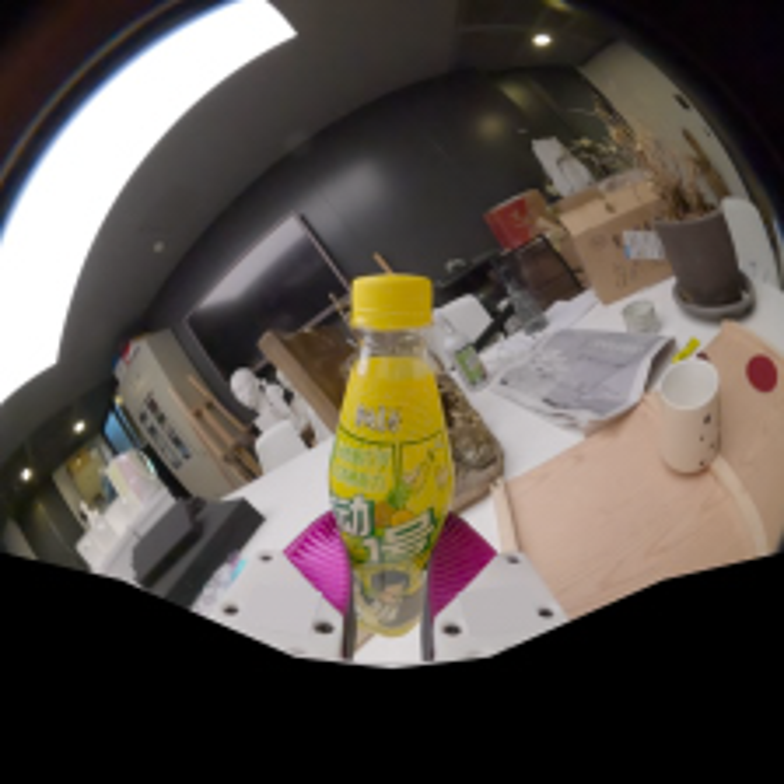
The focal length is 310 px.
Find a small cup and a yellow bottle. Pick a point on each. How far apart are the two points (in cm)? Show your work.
Small cup: at (645, 313), depth ≈ 42.3 cm
Yellow bottle: at (390, 467), depth ≈ 9.7 cm
Difference across the image ≈ 52.5 cm
Depth difference = 42.3 − 9.7 = 32.6 cm
Distance = √(difference across the image² + depth difference²) = √(52.5² + 32.6²) = 61.8 cm
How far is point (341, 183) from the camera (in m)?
2.047
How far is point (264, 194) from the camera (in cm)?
207.8
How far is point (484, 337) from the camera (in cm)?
163.9
